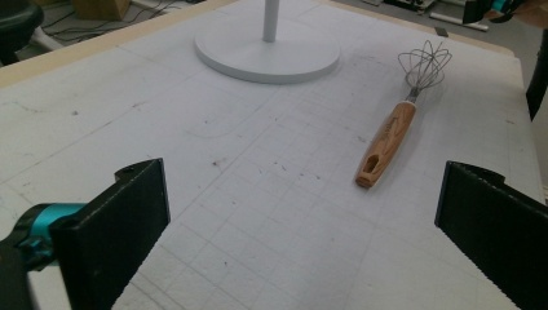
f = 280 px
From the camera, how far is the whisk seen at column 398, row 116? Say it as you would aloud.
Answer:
Twenty-eight centimetres.
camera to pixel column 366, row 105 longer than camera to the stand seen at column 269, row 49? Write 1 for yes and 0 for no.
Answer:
0
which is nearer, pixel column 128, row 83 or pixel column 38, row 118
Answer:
Pixel column 38, row 118.
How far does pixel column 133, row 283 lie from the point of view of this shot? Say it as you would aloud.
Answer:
Seventeen centimetres.
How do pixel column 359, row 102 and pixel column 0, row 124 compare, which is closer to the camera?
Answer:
Pixel column 0, row 124.
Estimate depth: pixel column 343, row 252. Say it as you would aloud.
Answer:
Twenty centimetres.
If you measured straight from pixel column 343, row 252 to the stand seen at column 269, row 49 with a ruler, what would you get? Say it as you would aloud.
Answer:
Twenty-nine centimetres.
